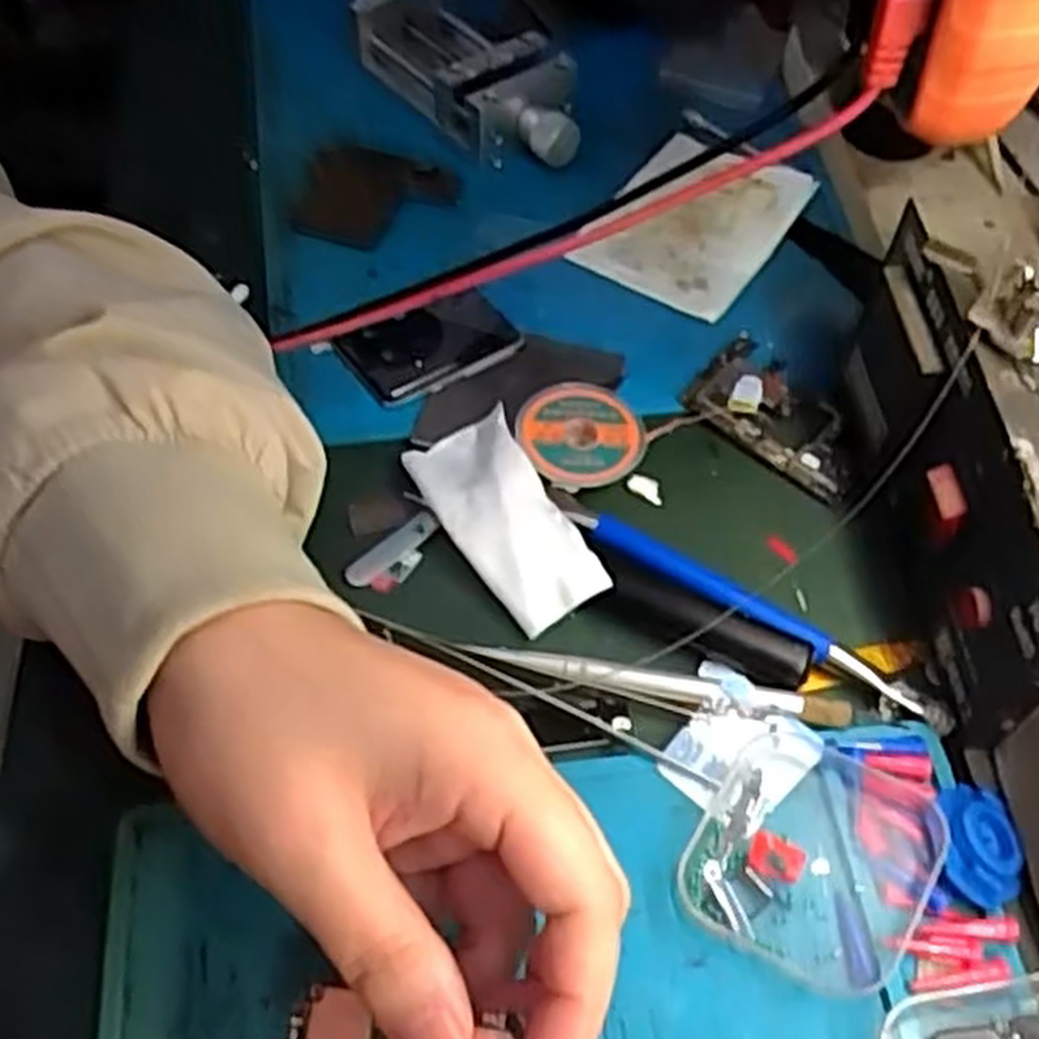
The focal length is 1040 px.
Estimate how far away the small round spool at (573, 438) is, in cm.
37.7
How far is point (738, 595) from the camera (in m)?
0.342
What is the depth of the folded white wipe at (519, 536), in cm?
35.6
